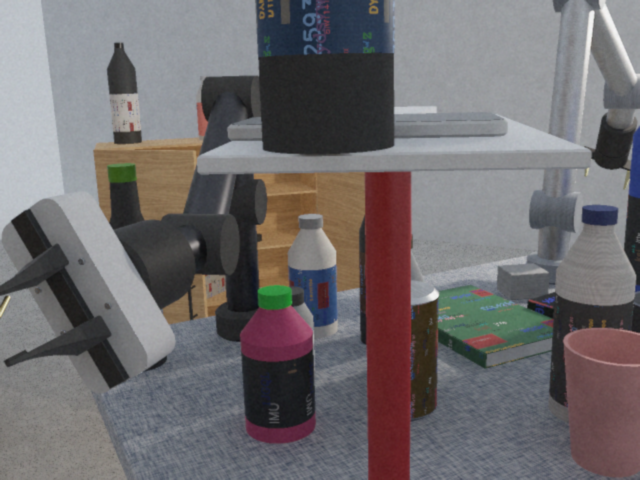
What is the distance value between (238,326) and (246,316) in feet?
0.052

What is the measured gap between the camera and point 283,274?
248.5cm

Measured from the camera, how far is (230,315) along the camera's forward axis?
82.7 centimetres

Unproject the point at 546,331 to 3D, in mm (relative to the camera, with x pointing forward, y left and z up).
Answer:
(792, -268, -108)

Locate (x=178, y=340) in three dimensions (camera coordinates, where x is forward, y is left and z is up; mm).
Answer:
(844, 178, -127)

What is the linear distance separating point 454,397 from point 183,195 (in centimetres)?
137.3

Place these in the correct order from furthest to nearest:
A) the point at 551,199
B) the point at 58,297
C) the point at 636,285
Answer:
1. the point at 551,199
2. the point at 636,285
3. the point at 58,297

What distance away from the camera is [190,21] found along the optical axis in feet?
16.166

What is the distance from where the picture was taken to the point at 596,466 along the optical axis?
54.0 centimetres

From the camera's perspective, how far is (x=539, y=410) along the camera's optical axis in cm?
64.5

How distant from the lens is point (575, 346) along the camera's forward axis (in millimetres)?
568

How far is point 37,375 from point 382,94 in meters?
2.587

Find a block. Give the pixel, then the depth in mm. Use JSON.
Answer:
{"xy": [522, 281], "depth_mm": 950}

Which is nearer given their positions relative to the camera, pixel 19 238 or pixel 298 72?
pixel 298 72

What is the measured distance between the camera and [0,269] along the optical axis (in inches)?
158.18

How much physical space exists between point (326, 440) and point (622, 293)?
0.955 ft

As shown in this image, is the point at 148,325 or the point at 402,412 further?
the point at 148,325

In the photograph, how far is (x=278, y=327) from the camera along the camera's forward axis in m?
0.585
